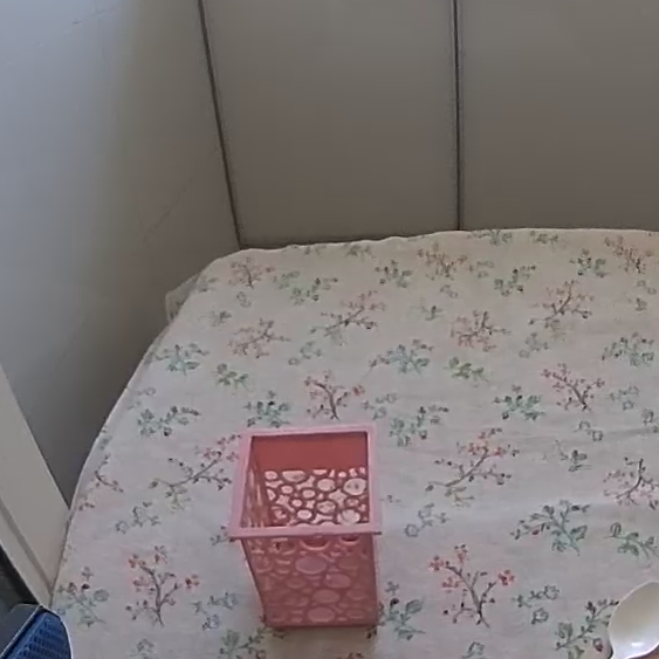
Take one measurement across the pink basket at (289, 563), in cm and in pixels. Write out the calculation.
Real size ≈ 11.6 cm
Edges: (301, 430), (307, 625)
Size in the image = √((307 - 301)² + (625 - 430)²) = 195 px
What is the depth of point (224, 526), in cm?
48.6
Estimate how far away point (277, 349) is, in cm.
64.1
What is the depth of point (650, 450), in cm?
52.2
